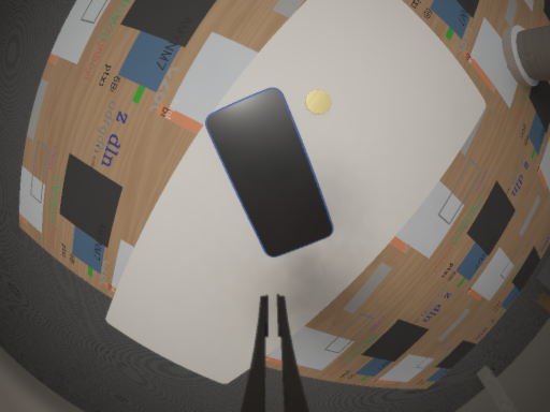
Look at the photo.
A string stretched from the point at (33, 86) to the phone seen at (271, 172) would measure 140cm.
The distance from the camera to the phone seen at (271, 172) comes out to 21cm.
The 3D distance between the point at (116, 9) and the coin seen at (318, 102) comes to 24cm.
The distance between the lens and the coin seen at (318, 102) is 20cm.
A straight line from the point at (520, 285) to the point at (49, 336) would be 282cm long.
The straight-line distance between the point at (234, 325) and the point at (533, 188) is 51cm.
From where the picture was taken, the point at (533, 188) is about 23cm away.
